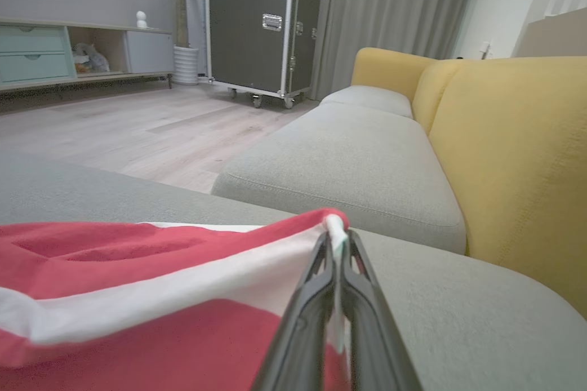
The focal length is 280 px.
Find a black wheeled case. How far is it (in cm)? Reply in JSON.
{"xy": [263, 22], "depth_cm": 221.6}
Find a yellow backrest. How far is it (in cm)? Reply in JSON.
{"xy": [563, 132], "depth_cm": 42.0}
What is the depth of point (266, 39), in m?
2.27
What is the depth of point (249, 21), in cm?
222.7
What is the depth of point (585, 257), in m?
0.46
